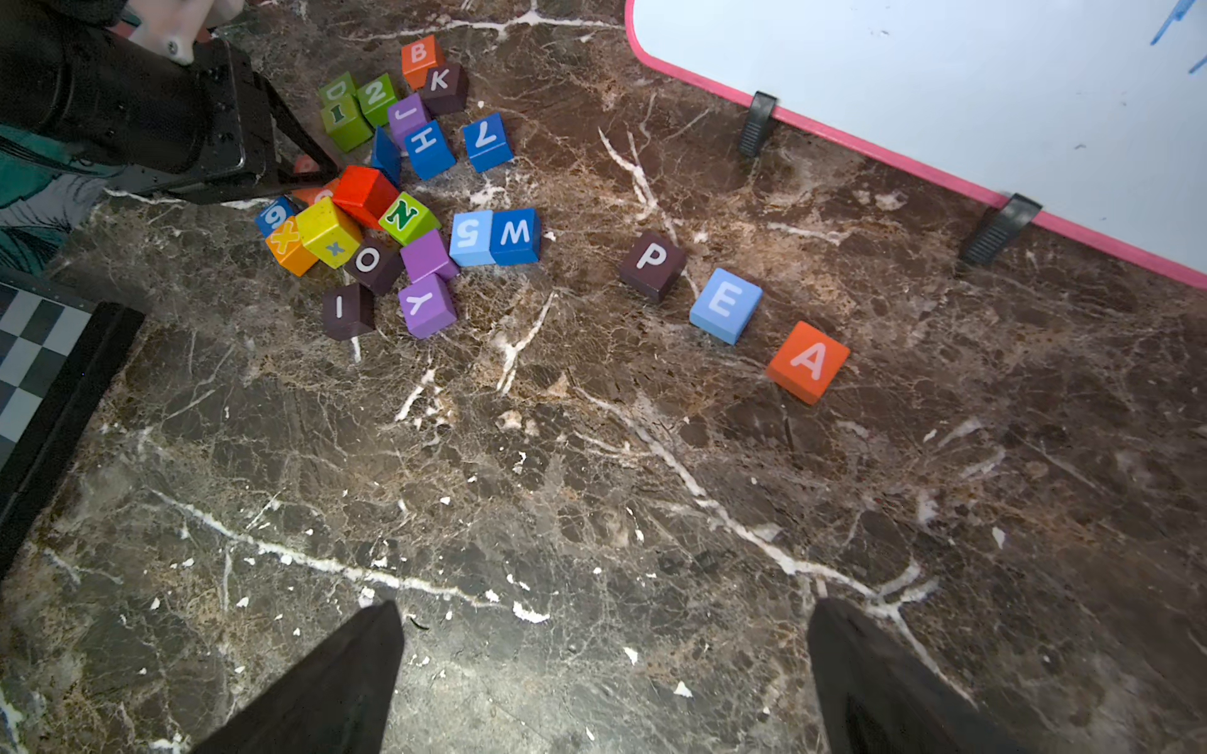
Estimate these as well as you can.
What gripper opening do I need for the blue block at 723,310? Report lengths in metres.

Close to 0.030 m.

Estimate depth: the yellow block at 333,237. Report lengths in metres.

0.300 m.

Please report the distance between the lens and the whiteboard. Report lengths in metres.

Its depth is about 0.194 m.

